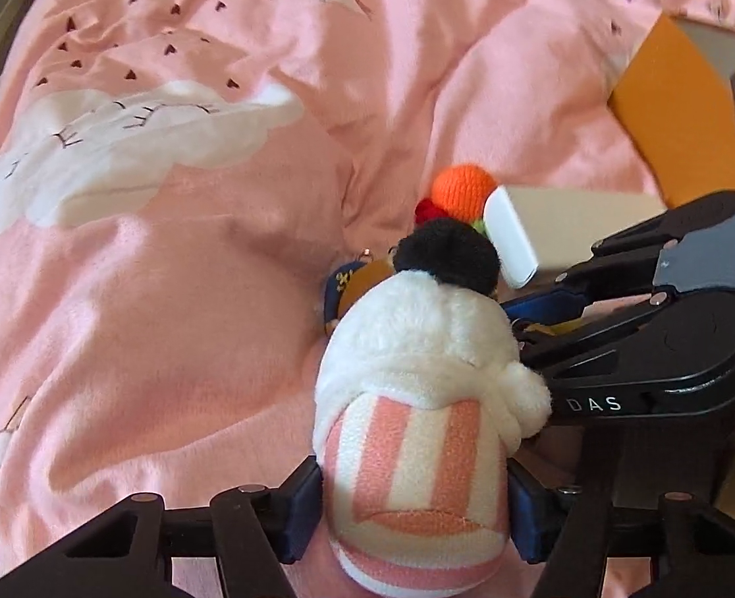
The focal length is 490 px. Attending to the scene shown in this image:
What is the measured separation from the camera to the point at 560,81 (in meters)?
0.339

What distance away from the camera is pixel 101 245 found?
206 millimetres

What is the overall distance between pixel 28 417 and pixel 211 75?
282 millimetres

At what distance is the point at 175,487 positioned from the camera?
146 mm

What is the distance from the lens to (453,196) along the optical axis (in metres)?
0.293

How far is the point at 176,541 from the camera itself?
0.279 feet

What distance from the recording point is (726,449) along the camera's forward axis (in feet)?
0.703

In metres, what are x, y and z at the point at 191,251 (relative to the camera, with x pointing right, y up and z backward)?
(-0.078, 0.022, -0.209)

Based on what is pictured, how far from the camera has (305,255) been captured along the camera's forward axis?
267 mm

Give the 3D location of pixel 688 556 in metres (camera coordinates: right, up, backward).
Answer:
(0.050, -0.039, -0.057)

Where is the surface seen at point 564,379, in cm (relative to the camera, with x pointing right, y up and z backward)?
(6.5, -2.6, -15.1)

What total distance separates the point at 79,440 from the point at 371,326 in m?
0.117

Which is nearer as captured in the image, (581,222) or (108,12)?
(581,222)

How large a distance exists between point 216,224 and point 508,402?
155 millimetres

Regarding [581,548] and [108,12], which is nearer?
[581,548]

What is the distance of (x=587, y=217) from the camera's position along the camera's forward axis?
11.16 inches

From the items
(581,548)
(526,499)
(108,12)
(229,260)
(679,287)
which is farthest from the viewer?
(108,12)

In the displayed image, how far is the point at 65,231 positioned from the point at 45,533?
5.36 inches

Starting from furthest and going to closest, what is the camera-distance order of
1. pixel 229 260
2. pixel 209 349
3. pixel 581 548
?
pixel 229 260 > pixel 209 349 > pixel 581 548

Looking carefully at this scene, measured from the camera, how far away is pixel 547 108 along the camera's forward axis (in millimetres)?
330

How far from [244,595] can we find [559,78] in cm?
39.1

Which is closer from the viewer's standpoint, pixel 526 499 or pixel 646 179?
pixel 526 499

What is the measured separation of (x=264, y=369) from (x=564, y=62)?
32.8 cm
